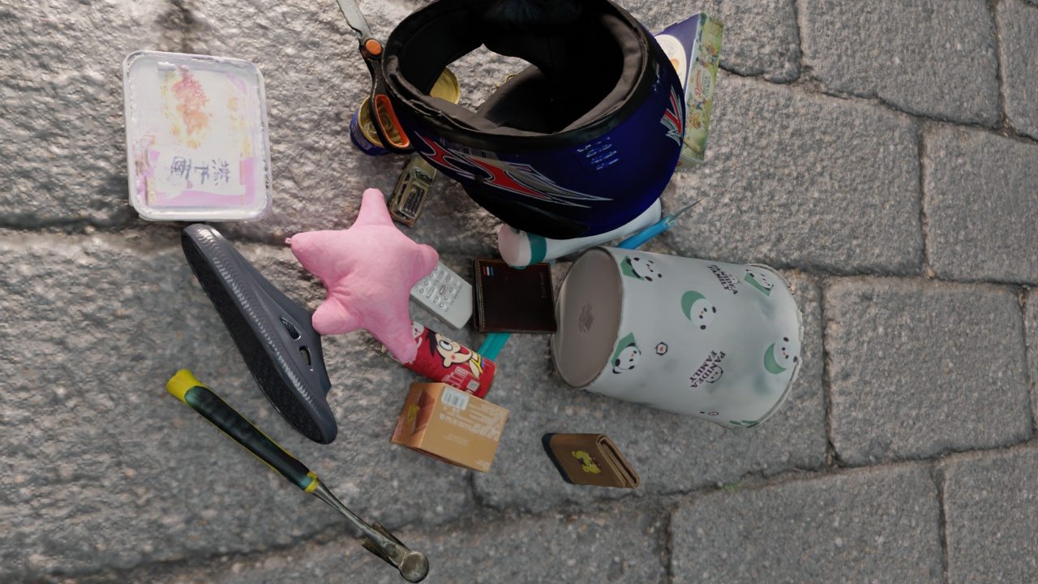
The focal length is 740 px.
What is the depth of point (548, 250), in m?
0.929
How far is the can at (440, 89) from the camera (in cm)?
90.7
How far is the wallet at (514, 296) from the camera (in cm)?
95.8
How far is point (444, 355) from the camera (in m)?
0.862
